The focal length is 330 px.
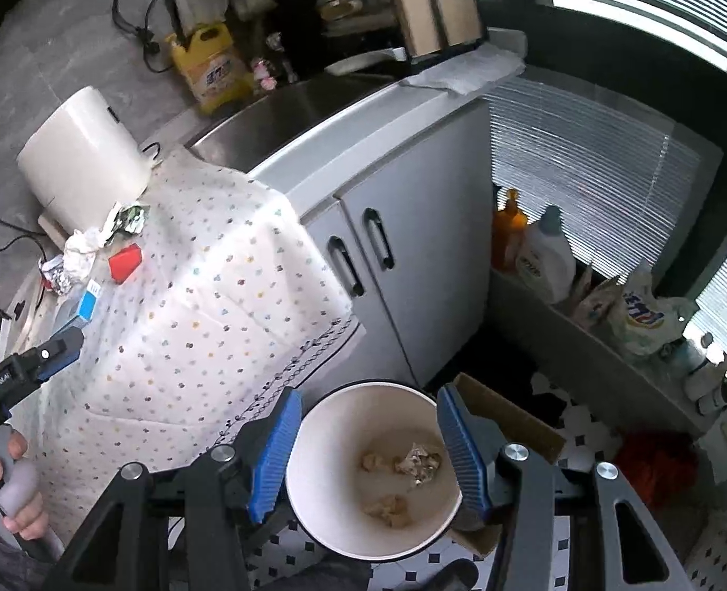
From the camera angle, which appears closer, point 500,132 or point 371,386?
point 371,386

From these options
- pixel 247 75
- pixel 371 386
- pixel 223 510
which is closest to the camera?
pixel 223 510

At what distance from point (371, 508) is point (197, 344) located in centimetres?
43.1

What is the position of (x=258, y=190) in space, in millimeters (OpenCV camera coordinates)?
(-112, -112, 320)

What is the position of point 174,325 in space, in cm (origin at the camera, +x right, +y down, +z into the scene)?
(-19.3, 2.9, 29.0)

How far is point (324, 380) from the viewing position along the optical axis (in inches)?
22.37

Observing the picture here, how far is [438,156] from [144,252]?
0.43m

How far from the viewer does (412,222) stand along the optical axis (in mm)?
495

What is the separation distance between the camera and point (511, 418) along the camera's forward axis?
0.62m

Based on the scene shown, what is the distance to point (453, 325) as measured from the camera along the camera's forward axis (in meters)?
0.86

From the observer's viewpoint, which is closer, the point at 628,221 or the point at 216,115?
the point at 628,221

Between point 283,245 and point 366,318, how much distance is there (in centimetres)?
26.0

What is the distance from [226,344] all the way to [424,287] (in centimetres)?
40.5

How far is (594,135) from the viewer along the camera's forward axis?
0.45 m

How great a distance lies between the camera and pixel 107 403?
0.860 feet

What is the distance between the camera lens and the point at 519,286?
78.7cm

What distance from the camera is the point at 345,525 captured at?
0.40m

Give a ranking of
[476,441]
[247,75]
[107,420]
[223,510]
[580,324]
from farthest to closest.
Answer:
[580,324], [247,75], [107,420], [476,441], [223,510]

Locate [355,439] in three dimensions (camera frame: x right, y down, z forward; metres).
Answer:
(-0.015, 0.247, 0.521)

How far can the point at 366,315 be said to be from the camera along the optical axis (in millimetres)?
553

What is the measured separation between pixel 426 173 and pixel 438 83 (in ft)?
0.46

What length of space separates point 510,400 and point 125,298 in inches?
41.78
